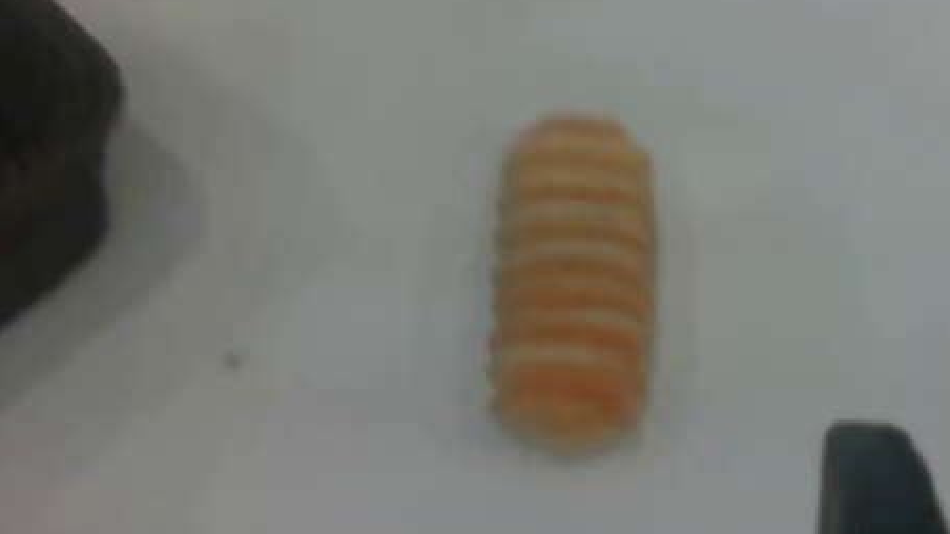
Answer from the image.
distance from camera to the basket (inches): 19
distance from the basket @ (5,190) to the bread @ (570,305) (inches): 8
